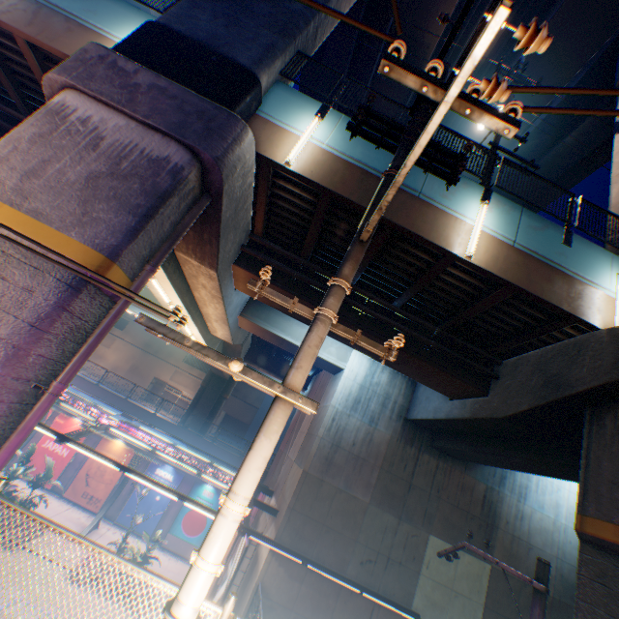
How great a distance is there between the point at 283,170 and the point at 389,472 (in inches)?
523

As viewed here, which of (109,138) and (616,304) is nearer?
(109,138)

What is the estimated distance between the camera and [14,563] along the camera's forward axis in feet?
45.8

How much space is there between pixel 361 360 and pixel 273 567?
30.3ft

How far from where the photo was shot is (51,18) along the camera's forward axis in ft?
26.0

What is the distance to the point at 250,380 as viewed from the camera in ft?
9.31

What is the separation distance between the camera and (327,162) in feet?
26.1

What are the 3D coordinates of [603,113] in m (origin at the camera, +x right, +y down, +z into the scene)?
(1.93, -1.29, 2.04)

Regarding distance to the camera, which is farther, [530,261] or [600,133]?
[600,133]

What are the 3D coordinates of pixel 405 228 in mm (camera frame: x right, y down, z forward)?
(2385, -2002, 7672)

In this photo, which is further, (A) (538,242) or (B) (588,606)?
(A) (538,242)

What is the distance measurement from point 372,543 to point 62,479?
21.6 meters

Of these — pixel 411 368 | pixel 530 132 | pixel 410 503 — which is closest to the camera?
pixel 411 368

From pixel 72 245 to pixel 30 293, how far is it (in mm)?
1001

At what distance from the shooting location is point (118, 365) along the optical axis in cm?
4338

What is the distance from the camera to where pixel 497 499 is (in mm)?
14508

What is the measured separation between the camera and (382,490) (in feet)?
45.1

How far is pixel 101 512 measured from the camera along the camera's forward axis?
64.2 ft

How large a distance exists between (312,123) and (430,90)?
7.02 meters

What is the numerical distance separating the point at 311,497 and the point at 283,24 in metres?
16.5

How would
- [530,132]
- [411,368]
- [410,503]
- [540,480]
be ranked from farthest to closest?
[530,132]
[540,480]
[410,503]
[411,368]

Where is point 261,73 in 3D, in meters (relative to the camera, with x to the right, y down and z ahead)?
(-1.20, -5.92, 7.74)

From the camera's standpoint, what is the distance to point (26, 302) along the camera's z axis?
16.2 feet
